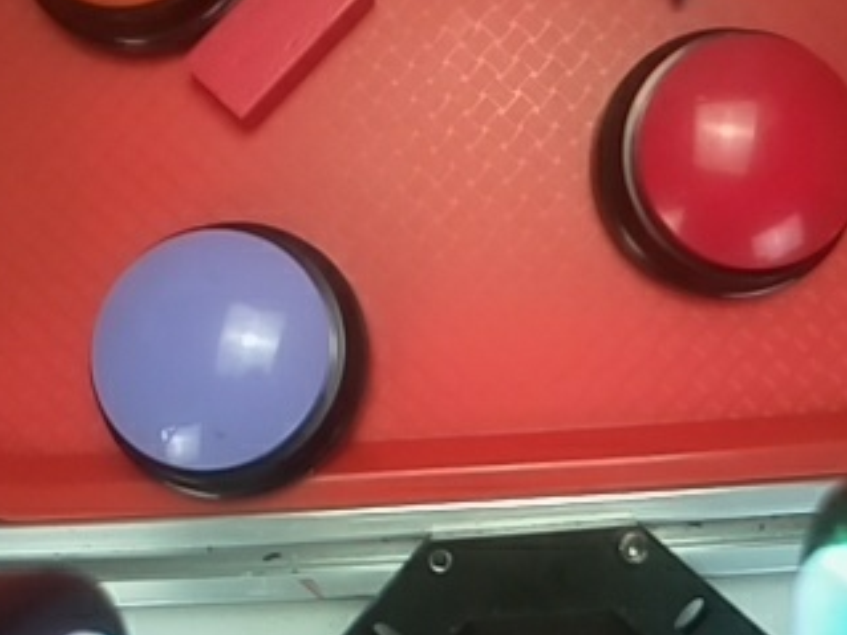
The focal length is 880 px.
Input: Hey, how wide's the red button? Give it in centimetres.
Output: 7.6
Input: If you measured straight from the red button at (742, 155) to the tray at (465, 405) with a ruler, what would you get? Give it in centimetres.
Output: 11.8
